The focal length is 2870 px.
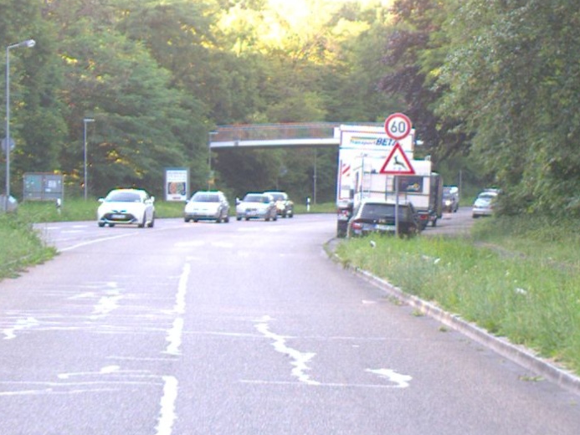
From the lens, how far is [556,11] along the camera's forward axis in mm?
43553

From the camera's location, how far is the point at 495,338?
95.4ft

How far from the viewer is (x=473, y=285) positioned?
110 ft

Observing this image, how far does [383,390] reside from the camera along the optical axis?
21.5 meters

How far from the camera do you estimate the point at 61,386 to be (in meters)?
21.1
